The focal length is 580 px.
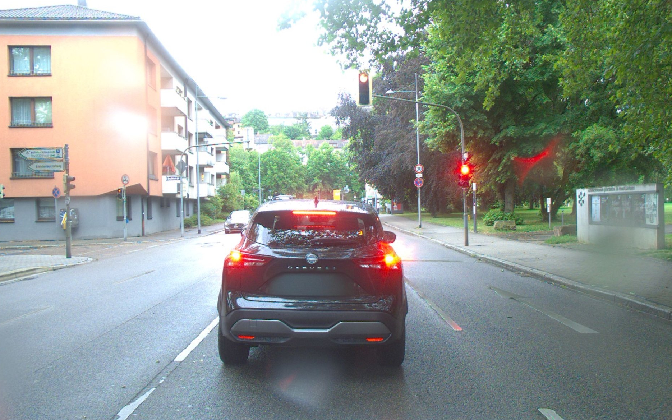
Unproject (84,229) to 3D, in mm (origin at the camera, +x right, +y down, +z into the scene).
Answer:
(-14482, 1043, 33491)

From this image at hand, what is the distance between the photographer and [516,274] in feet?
46.5

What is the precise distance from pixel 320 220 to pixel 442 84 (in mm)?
29078

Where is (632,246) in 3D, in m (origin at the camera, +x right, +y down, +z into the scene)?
(8.76, 1.03, 17.10)

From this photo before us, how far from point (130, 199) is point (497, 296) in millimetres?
28722

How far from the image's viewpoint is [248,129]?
35352 mm

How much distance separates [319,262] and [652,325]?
535 centimetres

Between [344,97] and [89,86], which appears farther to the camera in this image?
[344,97]

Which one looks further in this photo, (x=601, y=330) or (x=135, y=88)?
(x=135, y=88)

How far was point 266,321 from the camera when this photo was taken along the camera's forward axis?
5.04 m

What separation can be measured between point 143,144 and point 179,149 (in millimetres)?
5666

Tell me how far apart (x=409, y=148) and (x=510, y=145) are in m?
11.7

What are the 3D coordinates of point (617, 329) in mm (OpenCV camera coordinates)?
(3691, 1487, 7573)

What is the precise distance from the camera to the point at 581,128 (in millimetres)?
31165

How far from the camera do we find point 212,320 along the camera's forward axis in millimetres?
8023

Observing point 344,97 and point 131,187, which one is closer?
point 131,187

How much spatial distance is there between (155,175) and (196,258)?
2073 cm

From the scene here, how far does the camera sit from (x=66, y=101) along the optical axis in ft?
109

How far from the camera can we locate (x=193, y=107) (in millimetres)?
51350

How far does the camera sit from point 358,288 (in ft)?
16.7

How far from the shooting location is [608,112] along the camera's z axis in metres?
29.4

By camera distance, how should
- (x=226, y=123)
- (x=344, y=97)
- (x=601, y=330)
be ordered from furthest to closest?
(x=226, y=123) → (x=344, y=97) → (x=601, y=330)

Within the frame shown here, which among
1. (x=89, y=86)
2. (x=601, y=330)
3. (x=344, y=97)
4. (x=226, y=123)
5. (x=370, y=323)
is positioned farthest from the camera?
(x=226, y=123)
